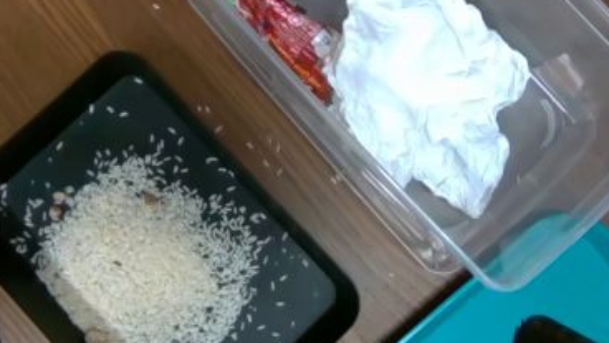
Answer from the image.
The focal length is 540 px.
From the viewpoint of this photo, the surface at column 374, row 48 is 16.1 inches away.
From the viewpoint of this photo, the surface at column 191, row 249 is 16.7 inches away.
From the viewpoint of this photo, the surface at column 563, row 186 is 17.6 inches away.
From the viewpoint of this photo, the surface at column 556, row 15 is 15.6 inches away.
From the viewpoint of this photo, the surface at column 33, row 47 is 16.5 inches away.
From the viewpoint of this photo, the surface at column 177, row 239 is 16.6 inches away.
